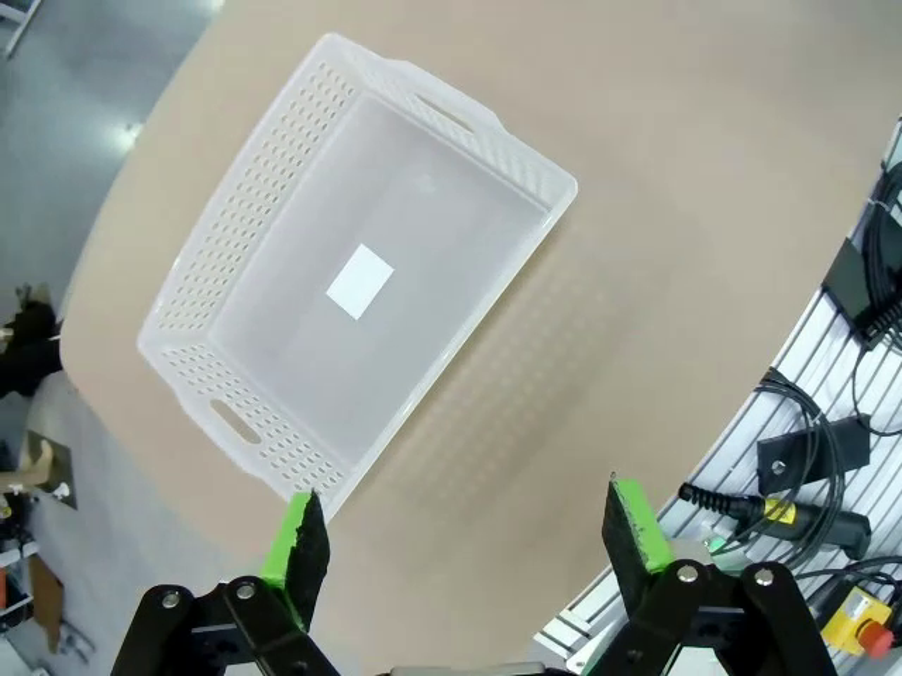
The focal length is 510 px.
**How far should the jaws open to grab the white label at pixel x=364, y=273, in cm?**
4.8 centimeters wide.

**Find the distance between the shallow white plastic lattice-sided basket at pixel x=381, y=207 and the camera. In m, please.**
Estimated at 0.385 meters.

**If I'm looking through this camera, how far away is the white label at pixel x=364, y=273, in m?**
Close to 0.392 meters.

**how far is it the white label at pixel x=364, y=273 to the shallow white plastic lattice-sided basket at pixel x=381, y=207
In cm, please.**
approx 5.3 centimeters

